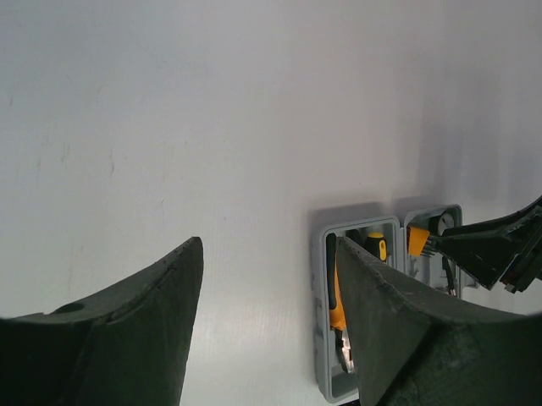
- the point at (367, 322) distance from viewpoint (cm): 10.1
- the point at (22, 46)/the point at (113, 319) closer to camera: point at (113, 319)
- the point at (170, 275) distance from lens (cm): 10.2
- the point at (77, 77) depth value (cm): 24.7
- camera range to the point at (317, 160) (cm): 36.0
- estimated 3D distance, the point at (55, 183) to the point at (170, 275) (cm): 19.7
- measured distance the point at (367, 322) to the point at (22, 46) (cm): 28.4
